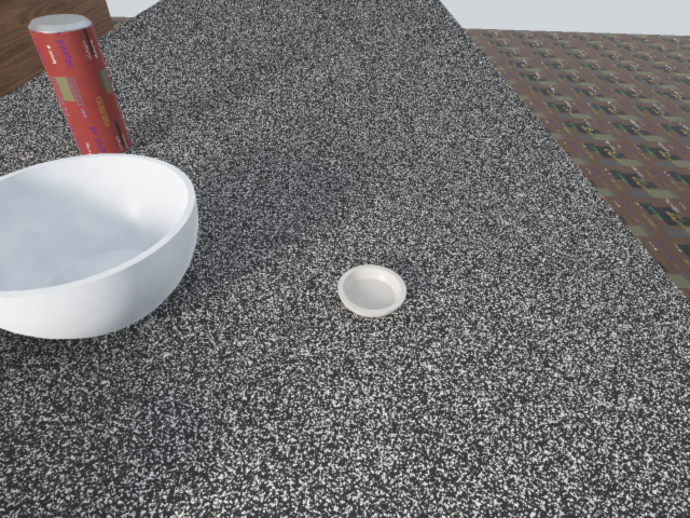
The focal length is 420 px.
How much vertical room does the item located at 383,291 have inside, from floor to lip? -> 0.008 metres
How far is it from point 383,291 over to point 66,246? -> 0.251 metres
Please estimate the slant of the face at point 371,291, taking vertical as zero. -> 90°
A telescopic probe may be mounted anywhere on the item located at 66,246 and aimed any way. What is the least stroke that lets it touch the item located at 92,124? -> 0.138 metres
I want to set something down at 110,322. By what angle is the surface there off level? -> 63°
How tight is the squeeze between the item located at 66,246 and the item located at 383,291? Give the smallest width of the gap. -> 0.105 metres
